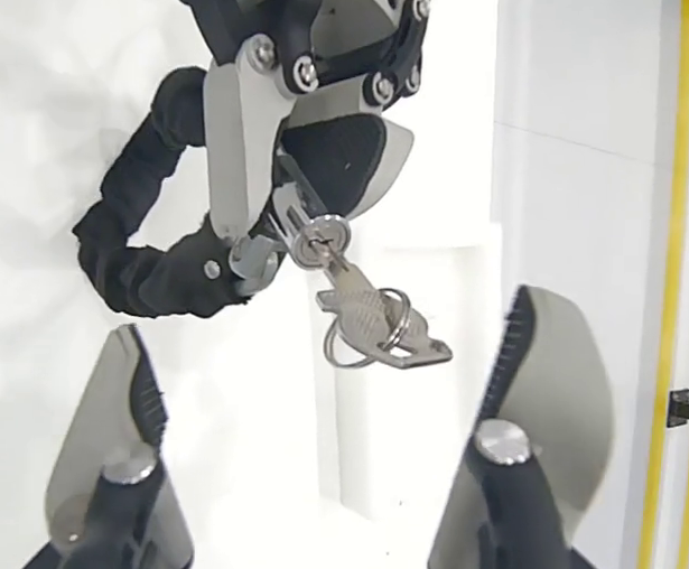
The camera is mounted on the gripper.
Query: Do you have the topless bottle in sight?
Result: nope
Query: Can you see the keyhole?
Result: yep
